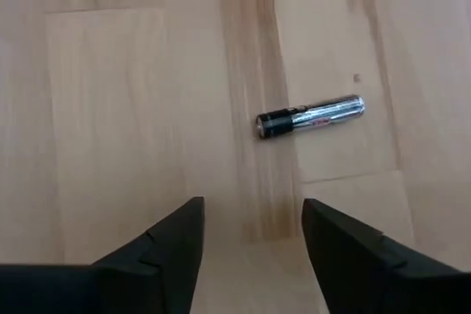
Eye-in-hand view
Give the true size of the battery along its longest axis. Reply in plain English.

I'd guess 4.7 cm.

how far away is the battery from the camera in this shot
Reply in plain English.

11.1 cm or so.

